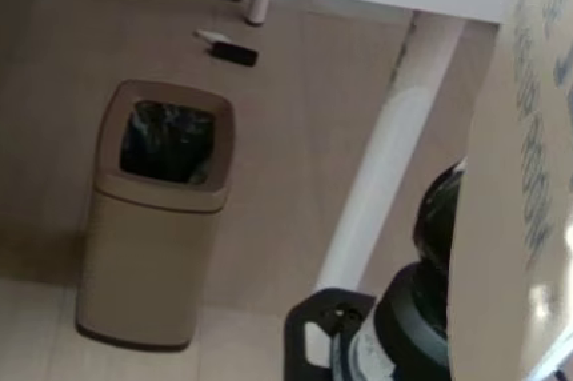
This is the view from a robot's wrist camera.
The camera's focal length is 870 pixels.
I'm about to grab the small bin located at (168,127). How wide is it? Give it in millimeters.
147 mm
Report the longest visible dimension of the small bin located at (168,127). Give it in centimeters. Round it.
35 cm
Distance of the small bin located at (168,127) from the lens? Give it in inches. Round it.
45 in
